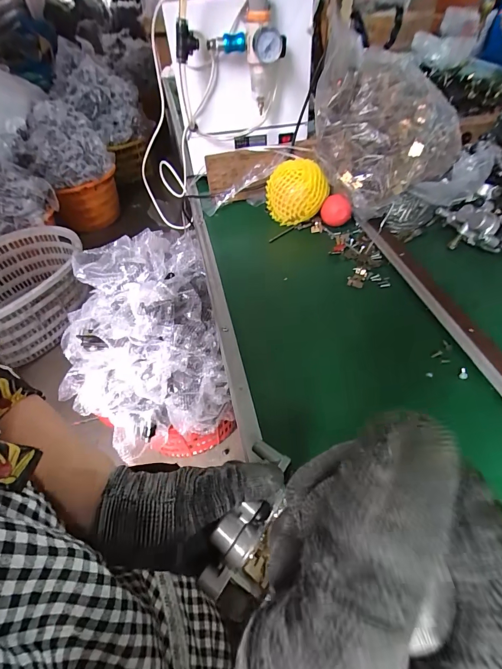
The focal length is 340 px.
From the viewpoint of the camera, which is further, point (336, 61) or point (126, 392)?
point (126, 392)

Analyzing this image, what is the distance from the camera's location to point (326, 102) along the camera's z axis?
1.787 ft

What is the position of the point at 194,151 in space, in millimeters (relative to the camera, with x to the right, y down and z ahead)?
(-111, -361, 673)

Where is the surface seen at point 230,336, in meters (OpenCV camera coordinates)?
(-0.026, 0.002, 0.429)

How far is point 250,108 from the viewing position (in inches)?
23.62

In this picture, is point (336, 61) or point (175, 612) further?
point (336, 61)

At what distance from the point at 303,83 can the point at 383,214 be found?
0.257m

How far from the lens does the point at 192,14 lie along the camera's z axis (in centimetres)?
57.1

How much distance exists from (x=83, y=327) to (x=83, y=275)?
5.01 inches

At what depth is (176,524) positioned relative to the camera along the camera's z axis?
0.682 feet

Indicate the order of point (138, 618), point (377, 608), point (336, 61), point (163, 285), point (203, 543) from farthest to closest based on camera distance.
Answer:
point (163, 285) > point (336, 61) > point (203, 543) > point (138, 618) > point (377, 608)

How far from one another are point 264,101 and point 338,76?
12.3 cm

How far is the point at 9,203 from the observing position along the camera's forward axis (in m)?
1.501

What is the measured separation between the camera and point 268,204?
0.580 metres

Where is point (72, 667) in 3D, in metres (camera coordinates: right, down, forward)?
(-0.091, 0.169, 0.173)

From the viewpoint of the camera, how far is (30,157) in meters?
1.751

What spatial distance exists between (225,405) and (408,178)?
0.575 meters

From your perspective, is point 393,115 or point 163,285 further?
point 163,285

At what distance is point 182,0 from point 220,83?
12.3 centimetres

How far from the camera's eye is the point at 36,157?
1746 mm

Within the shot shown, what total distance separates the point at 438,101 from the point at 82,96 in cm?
228.6

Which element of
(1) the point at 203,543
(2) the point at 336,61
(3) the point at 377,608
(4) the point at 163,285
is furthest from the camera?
(4) the point at 163,285

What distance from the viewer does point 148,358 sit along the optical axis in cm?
73.2
